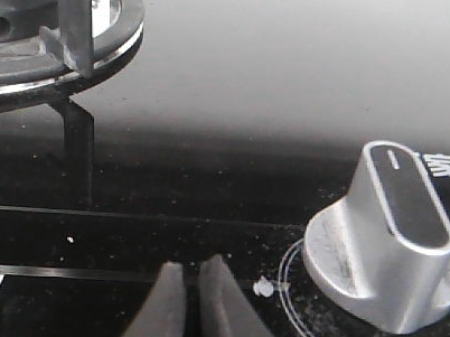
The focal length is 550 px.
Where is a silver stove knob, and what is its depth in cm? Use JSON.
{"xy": [380, 247], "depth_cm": 14.3}
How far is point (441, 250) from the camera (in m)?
0.133
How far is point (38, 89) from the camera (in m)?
0.249
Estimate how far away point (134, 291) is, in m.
0.166
